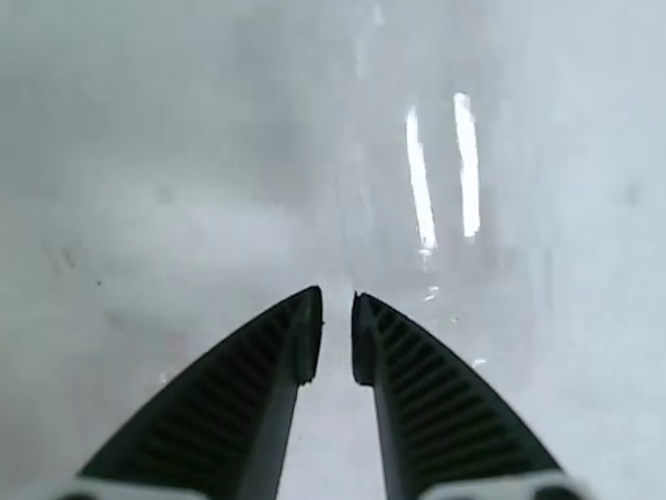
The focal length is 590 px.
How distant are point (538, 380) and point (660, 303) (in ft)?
0.131

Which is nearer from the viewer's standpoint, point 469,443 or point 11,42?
point 469,443

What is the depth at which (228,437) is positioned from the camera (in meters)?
0.093

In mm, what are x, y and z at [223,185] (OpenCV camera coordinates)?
(-27, -16, 149)

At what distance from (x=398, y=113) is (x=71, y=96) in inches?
3.01

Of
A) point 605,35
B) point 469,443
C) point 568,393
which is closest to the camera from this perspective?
point 469,443

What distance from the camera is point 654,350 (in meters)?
0.163

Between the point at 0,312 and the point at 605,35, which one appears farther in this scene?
the point at 0,312

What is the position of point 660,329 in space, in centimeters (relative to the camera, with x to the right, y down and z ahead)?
(9.1, 2.2, 16.0)

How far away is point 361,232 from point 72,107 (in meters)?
0.075

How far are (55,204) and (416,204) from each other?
93mm

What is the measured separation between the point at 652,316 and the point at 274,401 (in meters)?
0.112

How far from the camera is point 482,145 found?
0.453 ft

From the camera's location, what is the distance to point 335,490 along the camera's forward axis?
0.660 feet

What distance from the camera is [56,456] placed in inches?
8.08

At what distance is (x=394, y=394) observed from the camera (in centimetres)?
10.4

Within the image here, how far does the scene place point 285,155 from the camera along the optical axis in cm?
14.4

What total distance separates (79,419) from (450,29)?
16.3cm

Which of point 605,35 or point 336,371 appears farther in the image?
point 336,371

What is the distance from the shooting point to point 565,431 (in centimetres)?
18.0

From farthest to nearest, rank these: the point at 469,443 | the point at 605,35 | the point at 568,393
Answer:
the point at 568,393 → the point at 605,35 → the point at 469,443

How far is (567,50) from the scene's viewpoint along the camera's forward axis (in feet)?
0.415

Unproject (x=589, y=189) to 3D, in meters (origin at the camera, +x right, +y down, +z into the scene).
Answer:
(0.063, -0.015, 0.141)
